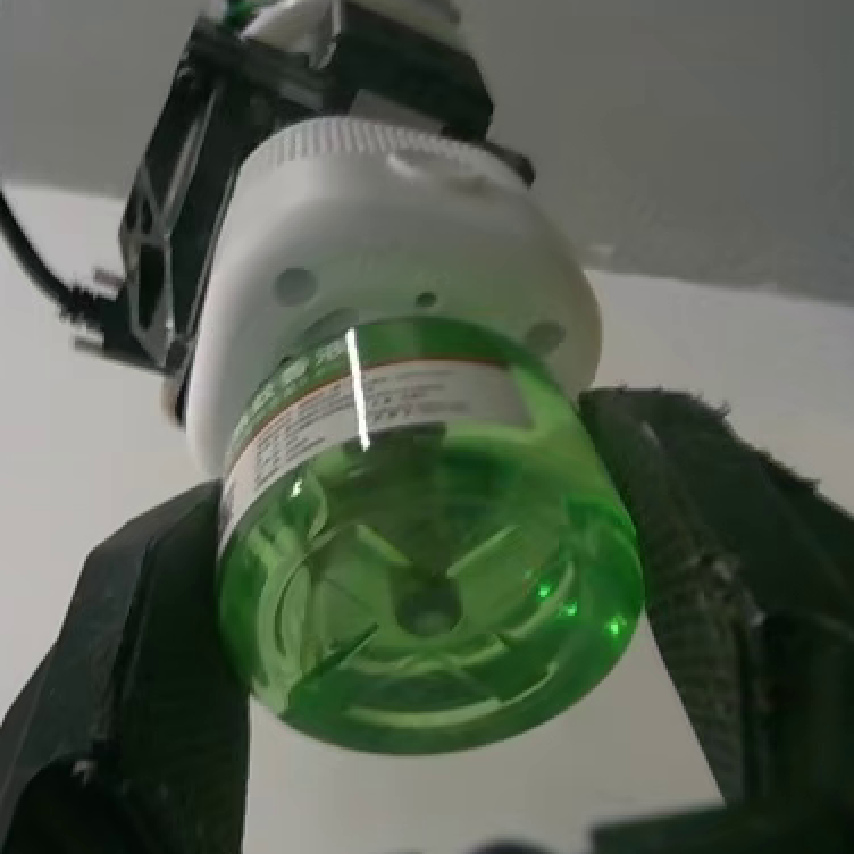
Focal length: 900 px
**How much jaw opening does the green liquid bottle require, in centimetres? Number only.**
4.0

